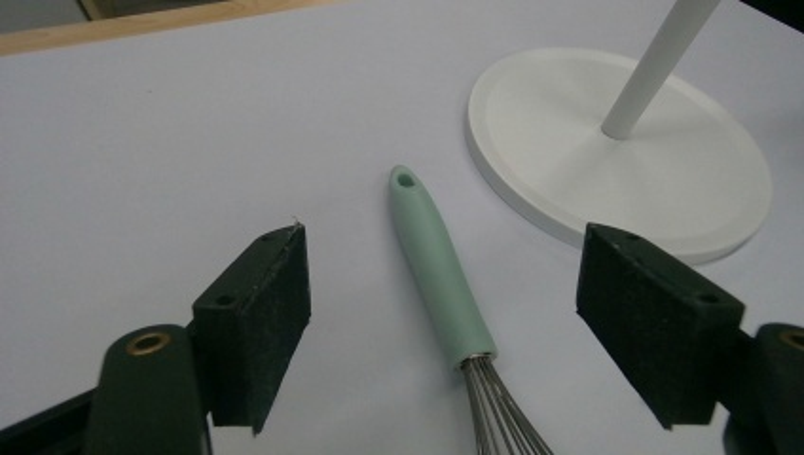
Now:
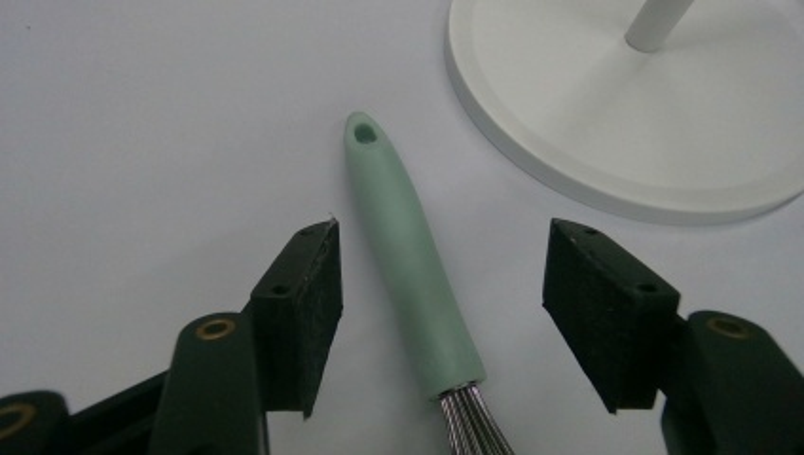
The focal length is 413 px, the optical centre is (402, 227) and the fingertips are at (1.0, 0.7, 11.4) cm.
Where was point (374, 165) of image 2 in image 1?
[414, 203]
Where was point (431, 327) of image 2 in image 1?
[456, 311]
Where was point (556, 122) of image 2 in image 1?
[552, 183]
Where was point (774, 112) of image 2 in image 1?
[716, 187]
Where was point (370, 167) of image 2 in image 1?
[411, 204]
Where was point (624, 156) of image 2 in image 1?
[604, 212]
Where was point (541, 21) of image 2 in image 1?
[538, 112]
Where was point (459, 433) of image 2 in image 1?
[485, 405]
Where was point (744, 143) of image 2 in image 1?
[694, 207]
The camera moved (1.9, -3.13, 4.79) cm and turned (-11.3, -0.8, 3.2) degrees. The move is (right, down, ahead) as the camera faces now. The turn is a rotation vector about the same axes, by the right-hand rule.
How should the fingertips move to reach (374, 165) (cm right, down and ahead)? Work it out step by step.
Match in image 1: (414, 203)
Lens distortion: small
With the camera's turn undone = (414, 203) rotated by (11.3, 0.8, -3.2) degrees = (417, 118)
Parallax in y = 118 − 165 = -47 px
Pixels from centre = 118 − 227 = -109 px
Depth = (focal length × move down − pixels from centre × move ahead) ÷ parallax = (413 × (-3.13) − (-109) × 4.79) ÷ (-47) = (-1292.69 − (-522.11)) ÷ (-47) = -770.58 ÷ (-47) = 16.4 cm
Right of the camera = (x − centre x) × depth ÷ focal length = (374 − 402) × 16.4 ÷ 413 = -1.1 cm
Down from the camera = (y − centre y) × depth ÷ focal length = (165 − 227) × 16.4 ÷ 413 = -2.5 cm
Offset = (right, down, depth) − fingertips = (-1.1, -2.5, 16.4) − (1.0, 0.7, 11.4) = (-2.1, -3.2, 5.0) cm
Between the fingers? no
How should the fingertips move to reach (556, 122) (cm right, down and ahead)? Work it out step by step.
Match in image 1: (552, 183)
Lens distortion: small
With the camera's turn undone = (552, 183) rotated by (11.3, 0.8, -3.2) degrees = (560, 88)
Parallax in y = 88 − 122 = -34 px
Pixels from centre = 88 − 227 = -139 px
Depth = (focal length × move down − pixels from centre × move ahead) ÷ parallax = (413 × (-3.13) − (-139) × 4.79) ÷ (-34) = (-1292.69 − (-665.81)) ÷ (-34) = -626.88 ÷ (-34) = 18.4 cm
Right of the camera = (x − centre x) × depth ÷ focal length = (556 − 402) × 18.4 ÷ 413 = 6.9 cm
Down from the camera = (y − centre y) × depth ÷ focal length = (122 − 227) × 18.4 ÷ 413 = -4.7 cm
Offset = (right, down, depth) − fingertips = (6.9, -4.7, 18.4) − (1.0, 0.7, 11.4) = (5.9, -5.4, 7.0) cm
Between the fingers? no
